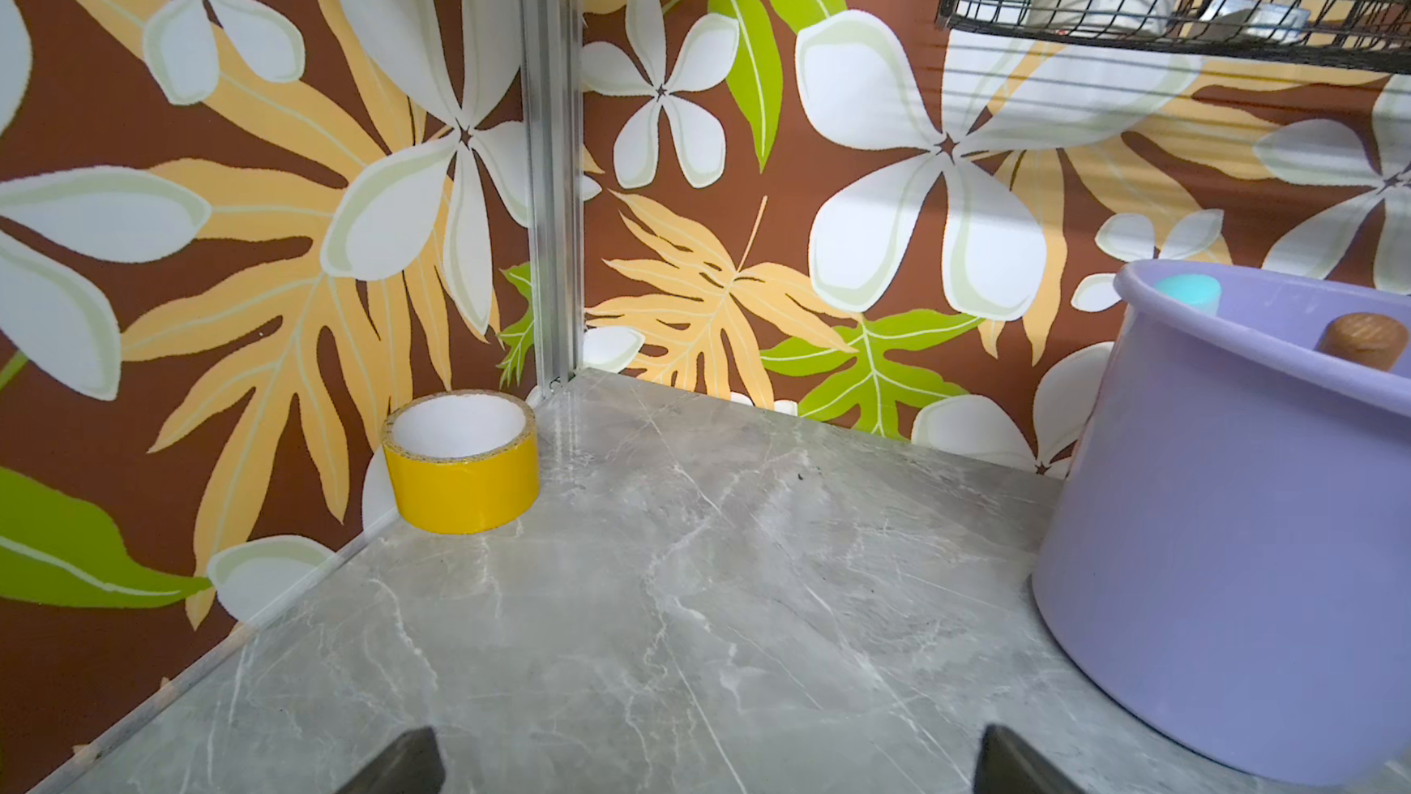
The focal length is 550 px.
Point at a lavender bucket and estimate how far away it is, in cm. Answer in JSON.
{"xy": [1274, 562], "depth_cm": 20.5}
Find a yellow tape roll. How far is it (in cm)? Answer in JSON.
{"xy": [459, 462], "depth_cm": 31.0}
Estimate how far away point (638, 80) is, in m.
0.450
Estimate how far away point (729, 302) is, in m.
0.513
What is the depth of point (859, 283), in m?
0.472
